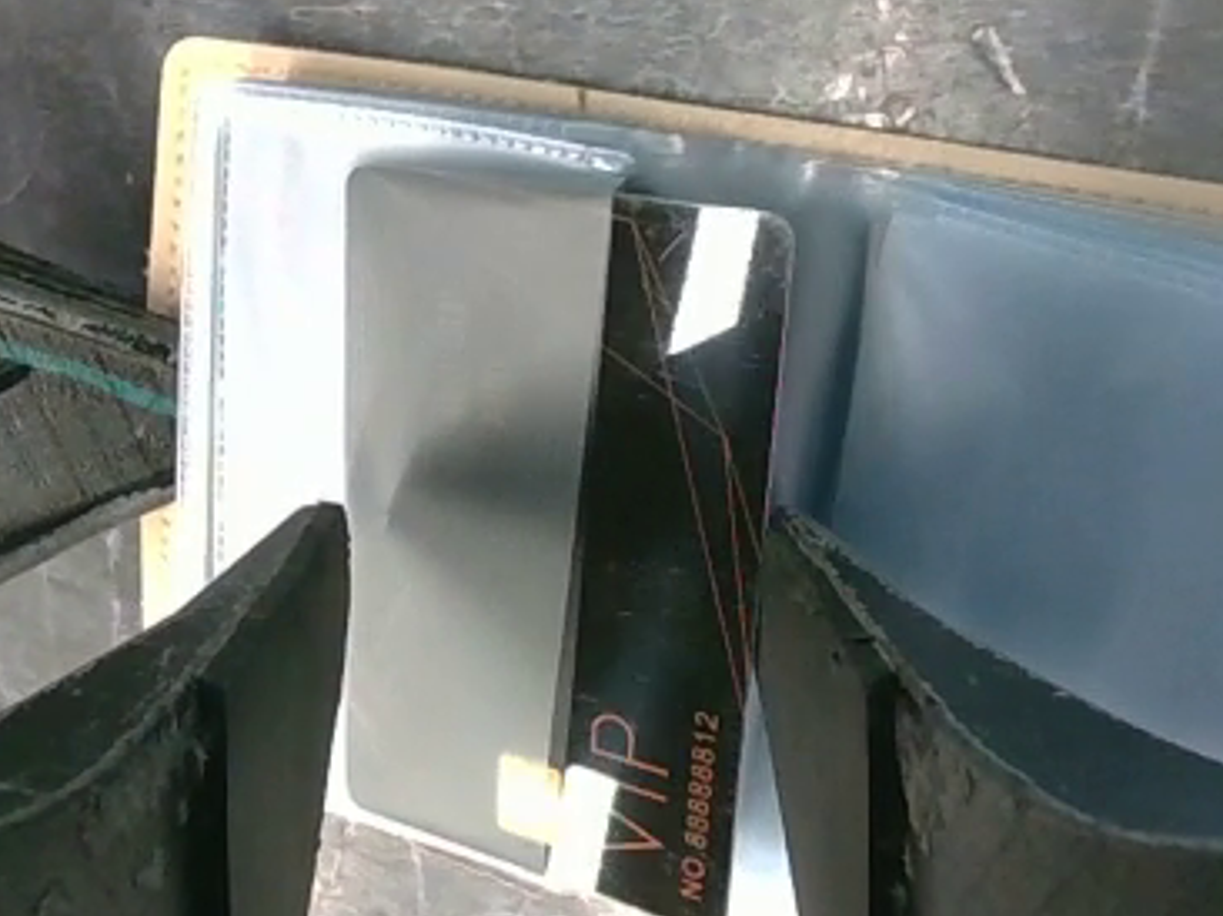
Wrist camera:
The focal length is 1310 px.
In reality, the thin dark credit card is 0.8in wide.
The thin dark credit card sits 5.4in from the camera.
